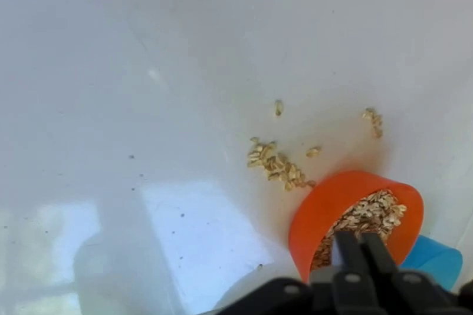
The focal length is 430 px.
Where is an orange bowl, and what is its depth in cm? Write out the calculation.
Location: (311, 217)
Edges: (288, 232), (423, 208)
Span in pixels = √((423 - 288)² + (232 - 208)²) = 137 px
Actual span ≈ 11.4 cm
Depth = focal length · actual span / span in pixels = 430 · 11.4 / 137 = 35.8 cm
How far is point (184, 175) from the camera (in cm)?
27.3
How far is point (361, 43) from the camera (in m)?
0.293
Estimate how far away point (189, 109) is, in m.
0.251
